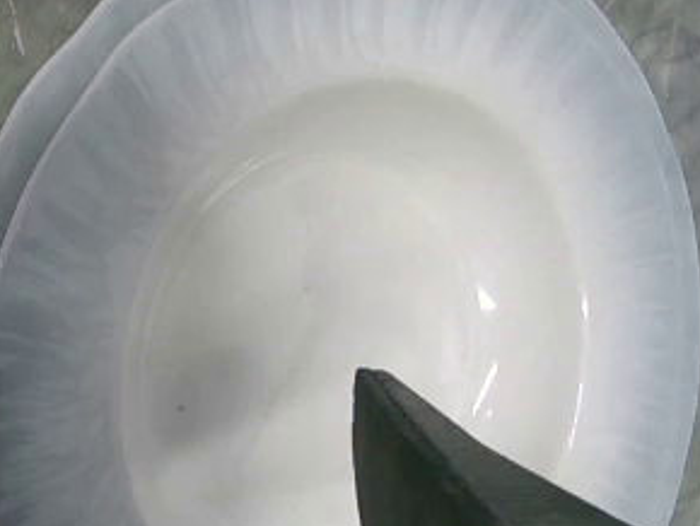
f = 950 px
The range from the camera to the surface at (426, 162) is 22.7 cm.
Taking depth into account, the surface at (102, 346) and the surface at (201, 423) are 4.7 cm apart.
In the real scene, the surface at (223, 510) and the surface at (203, 18) are separated by 10.7 cm, point to point.
For the surface at (201, 423) versus the surface at (203, 18), closer to the camera is the surface at (203, 18).
The range offset of the surface at (351, 498) beyond the surface at (102, 346) is 6.6 cm.
The surface at (223, 510) lies at roughly 20.9 cm from the camera.
Straight-line distance, the surface at (561, 317) to the surface at (351, 498): 6.9 cm.
